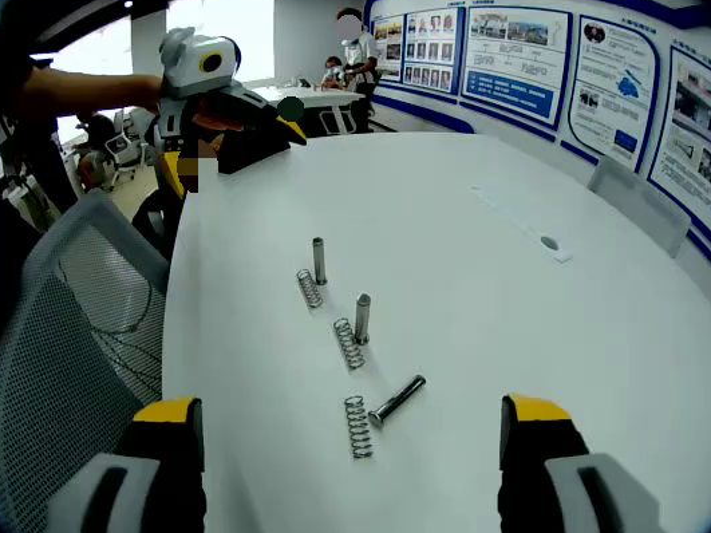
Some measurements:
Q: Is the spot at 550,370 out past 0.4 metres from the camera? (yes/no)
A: no
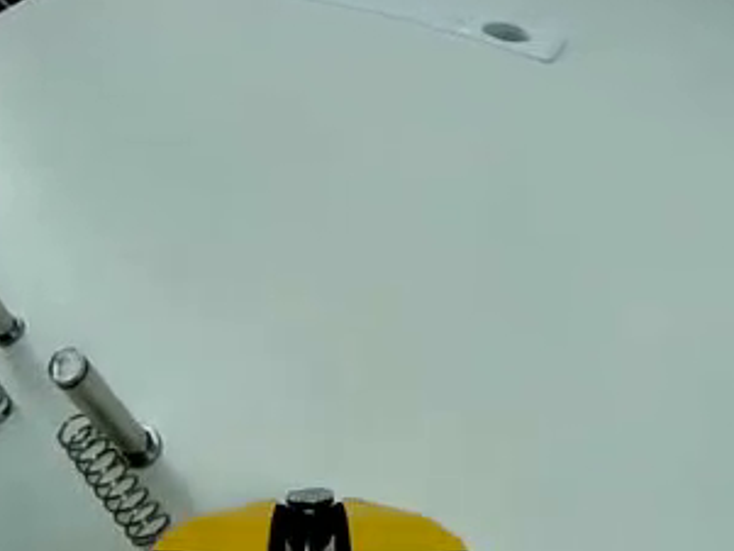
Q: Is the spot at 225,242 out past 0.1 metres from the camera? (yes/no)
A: yes
